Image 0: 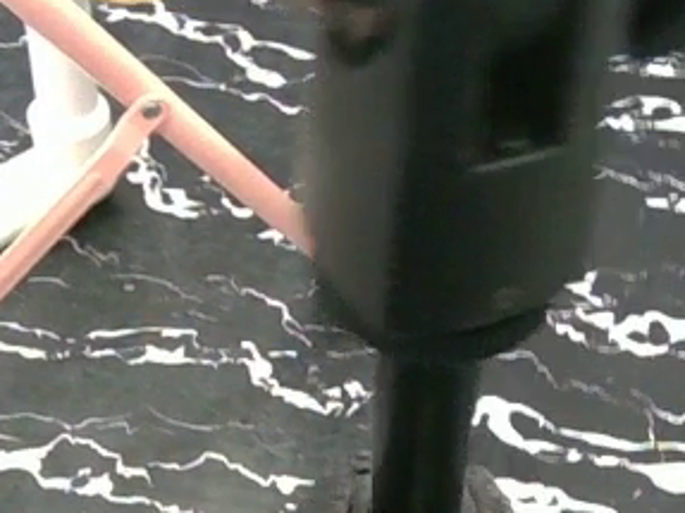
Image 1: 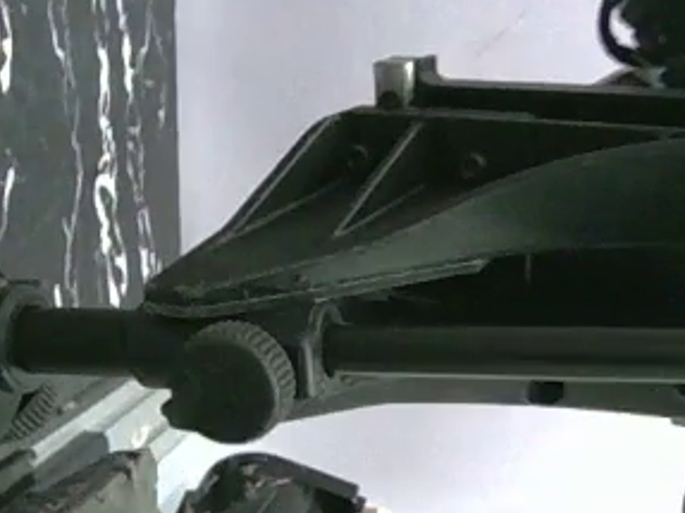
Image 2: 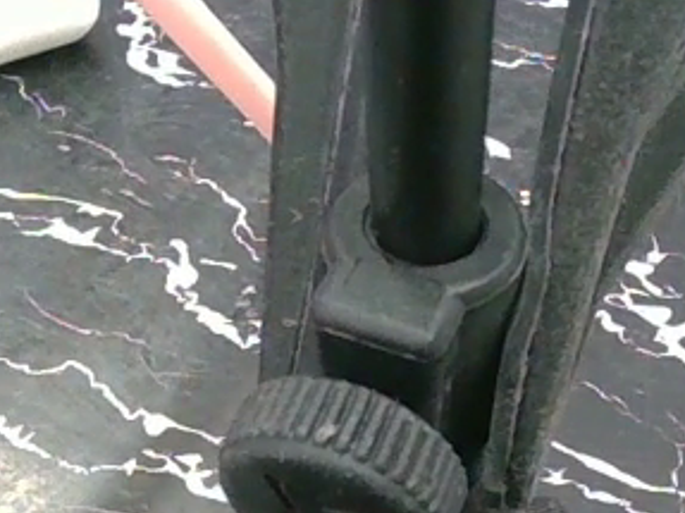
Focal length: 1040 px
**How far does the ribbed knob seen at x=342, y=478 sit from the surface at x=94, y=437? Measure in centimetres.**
22.0 centimeters

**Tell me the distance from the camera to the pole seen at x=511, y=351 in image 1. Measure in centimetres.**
18.9 centimeters

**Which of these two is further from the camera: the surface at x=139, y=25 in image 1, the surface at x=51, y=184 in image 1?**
the surface at x=139, y=25 in image 1

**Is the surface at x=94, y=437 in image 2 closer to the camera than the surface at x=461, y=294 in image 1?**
no

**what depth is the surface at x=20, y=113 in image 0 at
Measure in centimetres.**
53.1 centimeters

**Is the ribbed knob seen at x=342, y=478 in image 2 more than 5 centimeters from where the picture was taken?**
yes

